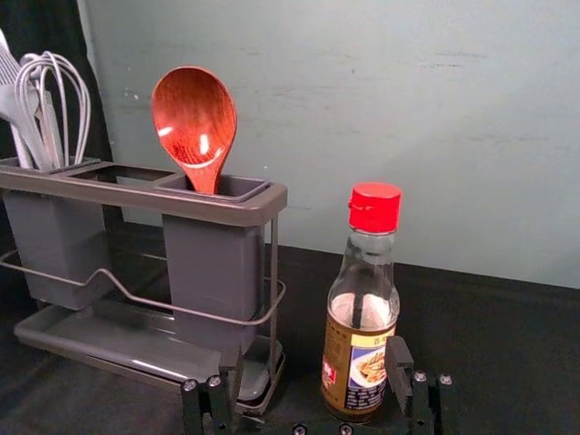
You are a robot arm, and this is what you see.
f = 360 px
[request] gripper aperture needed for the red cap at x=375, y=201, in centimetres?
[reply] 3
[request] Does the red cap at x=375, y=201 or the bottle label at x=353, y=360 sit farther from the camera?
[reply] bottle label
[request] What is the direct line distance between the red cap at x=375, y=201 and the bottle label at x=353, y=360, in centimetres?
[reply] 10
